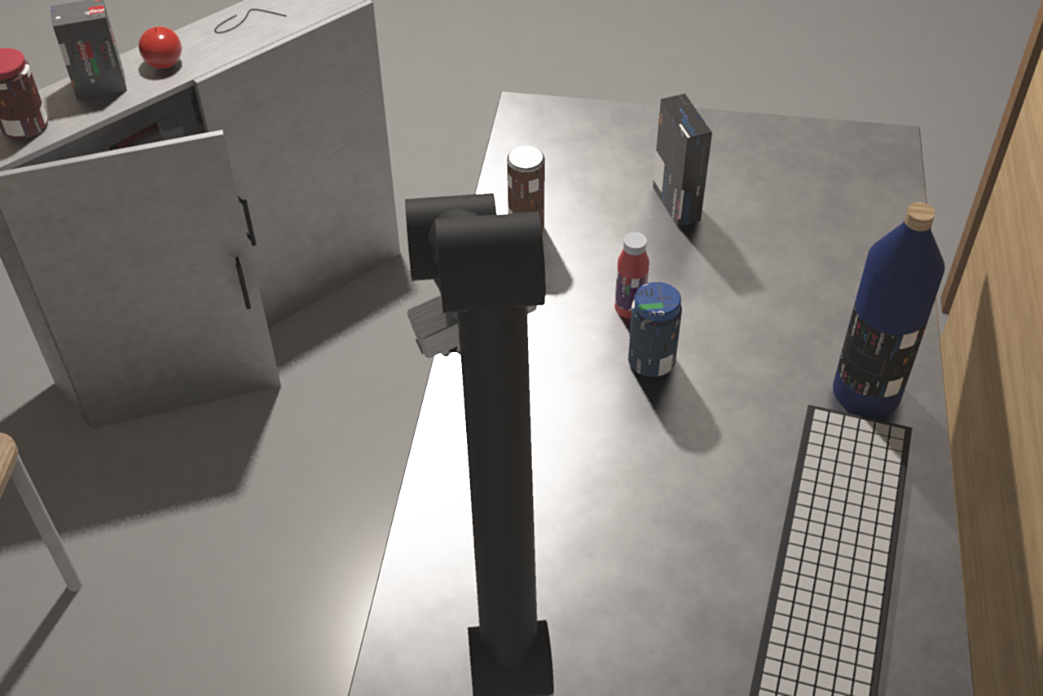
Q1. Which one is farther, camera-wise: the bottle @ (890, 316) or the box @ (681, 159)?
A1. The box

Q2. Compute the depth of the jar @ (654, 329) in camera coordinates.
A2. 1.60 meters

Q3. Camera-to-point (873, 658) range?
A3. 1.38 meters

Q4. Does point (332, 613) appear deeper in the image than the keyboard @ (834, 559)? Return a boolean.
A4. True

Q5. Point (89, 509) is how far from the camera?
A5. 2.68 meters

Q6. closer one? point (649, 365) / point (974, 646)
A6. Point (649, 365)

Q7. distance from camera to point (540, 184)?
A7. 1.78 meters

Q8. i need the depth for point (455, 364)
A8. 1.69 meters

